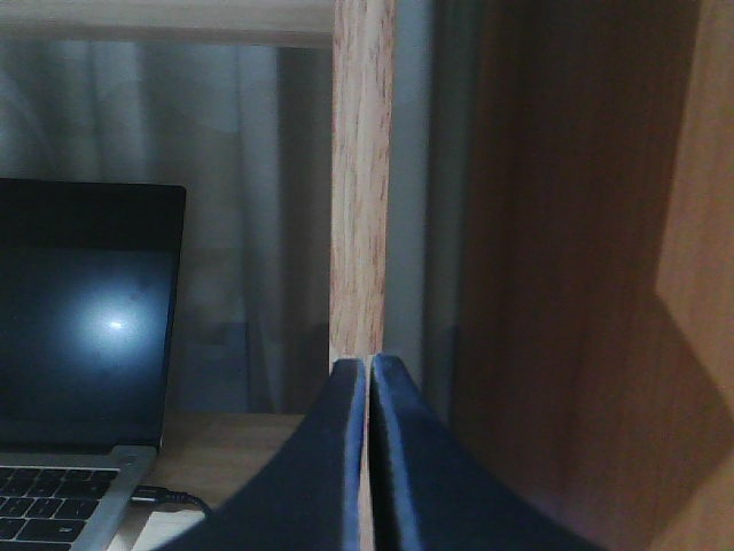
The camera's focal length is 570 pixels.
- The darker oak-grained post at (360,172) is how far from the camera?
- 181 millimetres
- Is the spot at (266,262) or is the spot at (666,502) the farther one from the camera?
- the spot at (266,262)
- Between the spot at (157,533) and the spot at (330,497), which is nearer the lens?
- the spot at (330,497)
- Could you estimate how far the spot at (273,59) is from the camera?
- 567 millimetres
- what is distance between the spot at (273,59) and the darker oak-grained post at (360,172)
- 431 millimetres
- How far is the spot at (587,55) from me, looking through this camera?
- 377 millimetres
- What is the depth value of the spot at (576,451)?
- 386 millimetres
